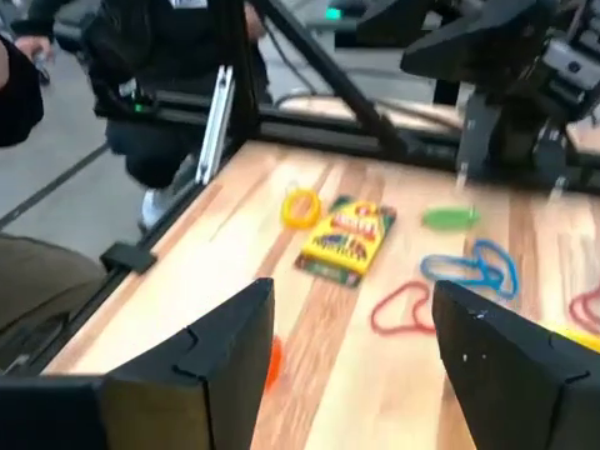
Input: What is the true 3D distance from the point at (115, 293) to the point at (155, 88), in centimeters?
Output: 40.9 cm
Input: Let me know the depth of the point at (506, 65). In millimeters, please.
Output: 223 mm
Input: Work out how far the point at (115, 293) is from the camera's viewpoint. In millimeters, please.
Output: 407 mm
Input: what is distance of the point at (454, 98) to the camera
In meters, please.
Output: 0.913 m
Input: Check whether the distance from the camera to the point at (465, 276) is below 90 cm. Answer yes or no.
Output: Yes
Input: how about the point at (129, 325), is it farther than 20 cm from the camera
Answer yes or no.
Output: Yes
